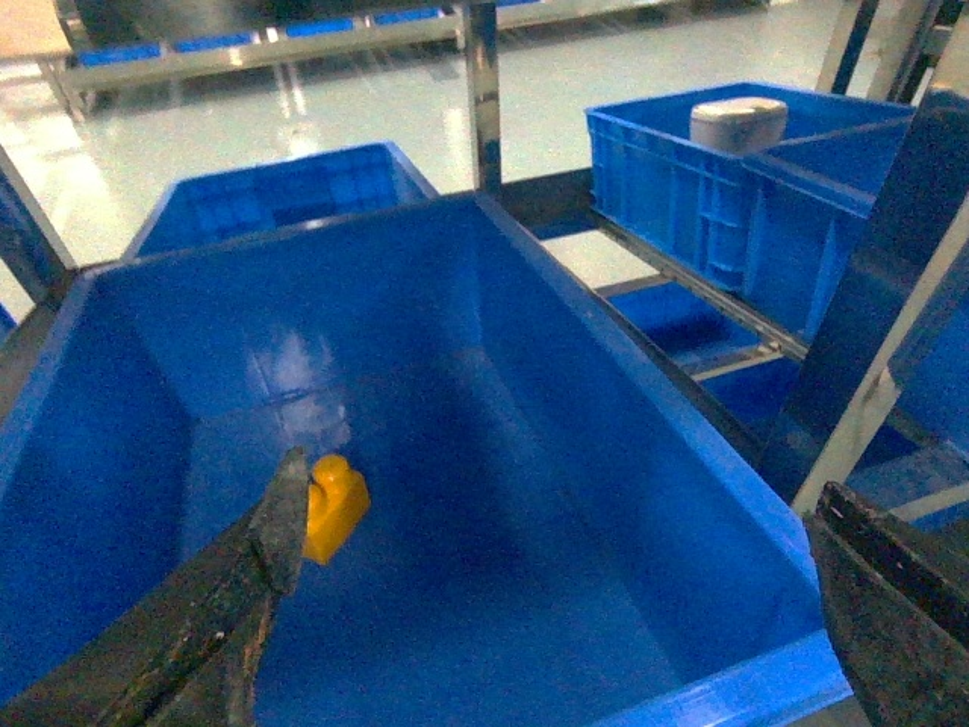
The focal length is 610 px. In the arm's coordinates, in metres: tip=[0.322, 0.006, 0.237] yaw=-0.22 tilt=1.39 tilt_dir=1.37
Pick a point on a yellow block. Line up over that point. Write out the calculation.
Yellow block: at (338, 488)
Where the gripper would land: below the picture
Error right in the picture ≈ -0.151 m
Error up in the picture ≈ 0.234 m
Picture right, in the arm's axes = (cos(yaw), sin(yaw)) = (cos(-0.22), sin(-0.22)) = (0.976, -0.218)
Picture up, in the arm's axes = (-sin(yaw), cos(yaw)) = (0.218, 0.976)
Move = error right × picture right + error up × picture up = -0.151 × (0.976, -0.218) + 0.234 × (0.218, 0.976) = (-0.096, 0.261) m
Goal = tip + move = (0.322, 0.006) + (-0.096, 0.261) = (0.226, 0.267) m
Distance to move = √((-0.096)² + 0.261²) = 0.278 m
Lined up already (within 0.02 m)? 0.278 ≥ 0.02, so no
